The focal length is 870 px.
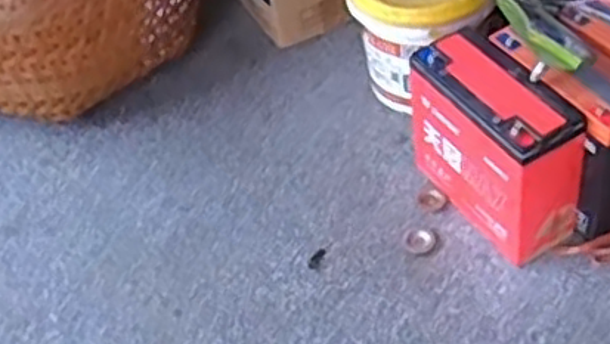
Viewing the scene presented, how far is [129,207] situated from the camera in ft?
3.35

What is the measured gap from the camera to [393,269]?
36.07 inches

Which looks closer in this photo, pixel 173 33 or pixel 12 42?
pixel 12 42

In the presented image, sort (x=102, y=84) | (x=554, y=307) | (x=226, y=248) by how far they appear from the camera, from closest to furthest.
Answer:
1. (x=554, y=307)
2. (x=226, y=248)
3. (x=102, y=84)

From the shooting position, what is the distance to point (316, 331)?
2.877ft

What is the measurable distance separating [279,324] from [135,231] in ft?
0.71

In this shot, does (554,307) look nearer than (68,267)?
Yes

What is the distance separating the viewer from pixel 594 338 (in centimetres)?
83.1

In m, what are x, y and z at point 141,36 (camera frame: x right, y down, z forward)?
(-0.198, -0.165, 1.058)

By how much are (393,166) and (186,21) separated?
0.35m

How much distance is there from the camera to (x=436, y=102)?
885 millimetres

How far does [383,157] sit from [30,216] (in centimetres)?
41.7

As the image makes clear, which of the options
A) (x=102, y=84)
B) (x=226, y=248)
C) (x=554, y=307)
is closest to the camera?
(x=554, y=307)

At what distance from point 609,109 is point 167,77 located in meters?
0.59

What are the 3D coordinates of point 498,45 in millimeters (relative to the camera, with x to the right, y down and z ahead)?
(200, -131, 891)

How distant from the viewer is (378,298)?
0.90 meters

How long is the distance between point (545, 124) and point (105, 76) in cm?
54.1

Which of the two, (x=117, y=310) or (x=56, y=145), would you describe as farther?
(x=56, y=145)

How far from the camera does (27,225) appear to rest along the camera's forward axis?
102.3cm

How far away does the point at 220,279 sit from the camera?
3.070 ft

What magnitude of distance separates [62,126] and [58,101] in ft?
0.24

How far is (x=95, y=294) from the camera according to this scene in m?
0.94

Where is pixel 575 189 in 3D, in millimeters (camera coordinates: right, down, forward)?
(268, 18, 855)
